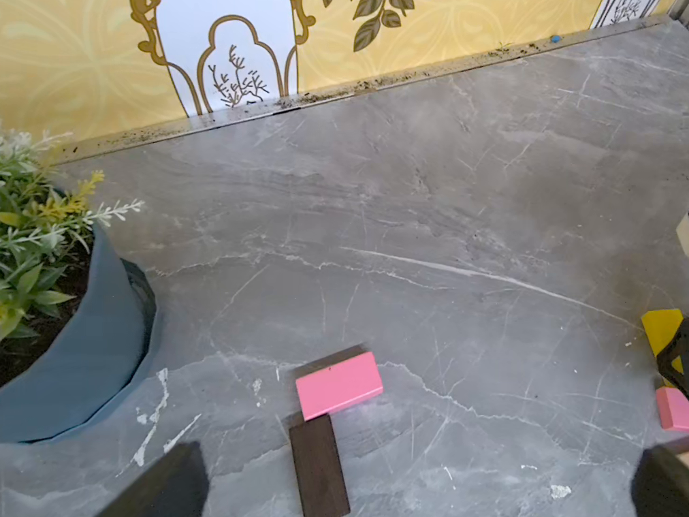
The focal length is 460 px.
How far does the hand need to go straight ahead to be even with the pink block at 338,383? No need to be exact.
Along the tool axis, the pink block at 338,383 sits beyond the tool tip by 7 in.
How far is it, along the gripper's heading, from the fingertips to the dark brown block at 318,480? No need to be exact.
Depth-wise, along the approach, the dark brown block at 318,480 lies in front of the fingers by 5 in.
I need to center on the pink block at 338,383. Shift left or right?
Relative to my fingers, the pink block at 338,383 is on my left.
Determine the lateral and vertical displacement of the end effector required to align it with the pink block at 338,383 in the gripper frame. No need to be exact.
In the tool frame, pointing the fingers straight at the pink block at 338,383 calls for a shift of 2 in to the left and 7 in down.
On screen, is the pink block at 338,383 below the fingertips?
No.
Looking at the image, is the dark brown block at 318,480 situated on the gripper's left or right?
To grasp the dark brown block at 318,480, the jaws have to slide left.
